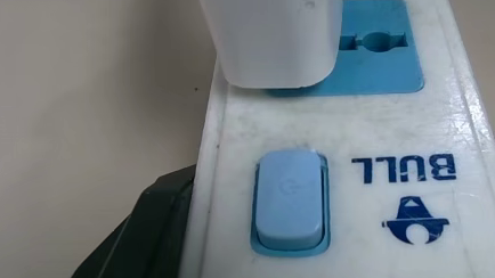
Input: Is a right pan the correct fix for the power strip being off-centre?
Output: Yes
Input: With columns numbered from the right edge, is the column shift that would bring the power strip to the centre negative or positive?
Output: Positive
